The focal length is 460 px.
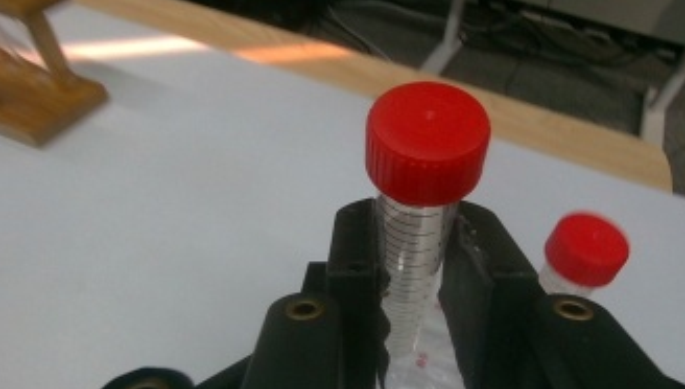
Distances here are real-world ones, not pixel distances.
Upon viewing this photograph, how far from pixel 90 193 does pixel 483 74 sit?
61.50 inches

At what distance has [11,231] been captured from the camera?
27.5 cm

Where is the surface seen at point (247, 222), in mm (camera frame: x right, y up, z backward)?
(-59, -18, -288)

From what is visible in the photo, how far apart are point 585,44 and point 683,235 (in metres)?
1.820

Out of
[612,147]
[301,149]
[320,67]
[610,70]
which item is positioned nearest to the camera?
[301,149]

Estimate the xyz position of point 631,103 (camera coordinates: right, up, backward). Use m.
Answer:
(1.022, 0.321, -1.557)

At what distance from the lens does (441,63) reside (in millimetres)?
1597

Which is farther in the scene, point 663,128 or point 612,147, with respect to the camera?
point 663,128

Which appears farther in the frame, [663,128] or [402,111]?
[663,128]

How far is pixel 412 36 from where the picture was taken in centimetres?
180.7

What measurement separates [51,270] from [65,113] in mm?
131

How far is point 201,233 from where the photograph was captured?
28.0cm

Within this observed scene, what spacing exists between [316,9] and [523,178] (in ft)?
5.278

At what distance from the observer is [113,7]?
52.0 cm

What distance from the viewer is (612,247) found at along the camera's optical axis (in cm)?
12.2

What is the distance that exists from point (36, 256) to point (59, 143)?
101 mm

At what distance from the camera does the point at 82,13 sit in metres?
0.463

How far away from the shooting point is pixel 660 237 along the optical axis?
0.295 metres

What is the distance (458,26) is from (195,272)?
1.584 m

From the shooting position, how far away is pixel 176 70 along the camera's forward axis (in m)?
0.404

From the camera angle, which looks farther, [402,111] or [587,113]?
[587,113]

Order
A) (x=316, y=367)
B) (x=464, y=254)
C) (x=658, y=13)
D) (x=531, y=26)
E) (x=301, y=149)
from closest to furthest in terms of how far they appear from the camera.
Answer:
(x=316, y=367) → (x=464, y=254) → (x=301, y=149) → (x=658, y=13) → (x=531, y=26)

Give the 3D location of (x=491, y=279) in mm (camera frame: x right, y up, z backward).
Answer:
(25, -14, -73)
